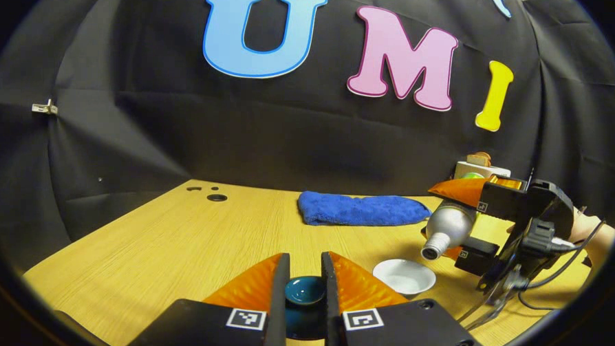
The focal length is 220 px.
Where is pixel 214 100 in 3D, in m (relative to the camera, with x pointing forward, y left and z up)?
(0.515, 0.250, 0.214)

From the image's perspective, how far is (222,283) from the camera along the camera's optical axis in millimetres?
229

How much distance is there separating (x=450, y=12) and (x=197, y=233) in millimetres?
1040

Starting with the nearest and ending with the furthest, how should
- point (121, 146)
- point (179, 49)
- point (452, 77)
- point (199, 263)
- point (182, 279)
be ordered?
point (182, 279), point (199, 263), point (179, 49), point (121, 146), point (452, 77)

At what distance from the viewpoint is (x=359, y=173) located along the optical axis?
2.140 feet

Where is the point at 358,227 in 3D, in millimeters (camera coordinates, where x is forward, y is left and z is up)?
(470, -113, -141)

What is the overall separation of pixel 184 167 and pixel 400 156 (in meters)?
0.675

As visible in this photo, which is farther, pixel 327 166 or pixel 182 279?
pixel 327 166

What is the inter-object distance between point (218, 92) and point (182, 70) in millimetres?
131

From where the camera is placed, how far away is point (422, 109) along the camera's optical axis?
58.1cm

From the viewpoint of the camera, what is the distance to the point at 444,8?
43.0 cm

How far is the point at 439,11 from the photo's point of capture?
1.431ft

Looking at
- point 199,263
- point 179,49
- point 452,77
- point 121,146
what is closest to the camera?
point 199,263

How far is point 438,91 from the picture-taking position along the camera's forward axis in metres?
0.555

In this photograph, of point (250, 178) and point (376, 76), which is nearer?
point (376, 76)

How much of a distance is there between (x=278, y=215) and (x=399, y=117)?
45.9 cm

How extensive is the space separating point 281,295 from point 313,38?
601 millimetres

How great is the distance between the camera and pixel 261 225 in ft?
1.403

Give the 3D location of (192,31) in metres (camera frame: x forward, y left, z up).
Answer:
(0.402, 0.311, 0.418)

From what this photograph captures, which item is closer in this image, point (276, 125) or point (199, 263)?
point (199, 263)

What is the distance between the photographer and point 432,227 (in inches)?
8.58

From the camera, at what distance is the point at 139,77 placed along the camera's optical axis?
429 millimetres

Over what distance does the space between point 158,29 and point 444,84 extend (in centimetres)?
90.2
